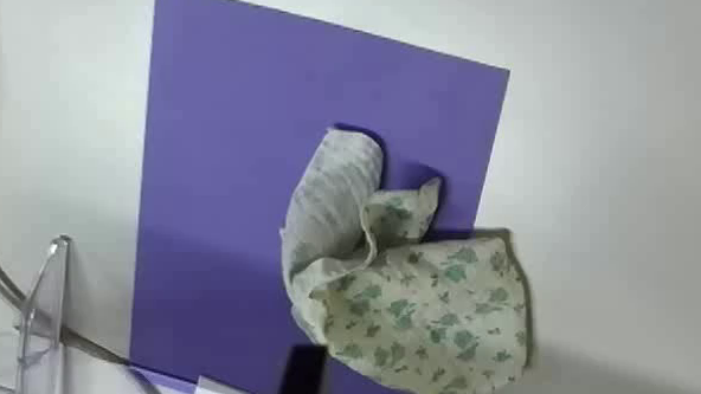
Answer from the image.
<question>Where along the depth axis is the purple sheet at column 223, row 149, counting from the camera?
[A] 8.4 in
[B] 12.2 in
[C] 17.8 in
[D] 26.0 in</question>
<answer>D</answer>
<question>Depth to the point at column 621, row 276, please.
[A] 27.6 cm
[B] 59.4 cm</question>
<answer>B</answer>
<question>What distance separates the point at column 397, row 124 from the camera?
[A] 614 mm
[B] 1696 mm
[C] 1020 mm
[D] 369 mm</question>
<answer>A</answer>
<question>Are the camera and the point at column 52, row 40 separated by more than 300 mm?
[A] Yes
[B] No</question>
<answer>A</answer>
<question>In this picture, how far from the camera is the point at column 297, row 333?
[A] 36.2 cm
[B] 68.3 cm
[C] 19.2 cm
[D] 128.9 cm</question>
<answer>B</answer>
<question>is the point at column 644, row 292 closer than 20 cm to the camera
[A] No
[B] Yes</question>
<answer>A</answer>
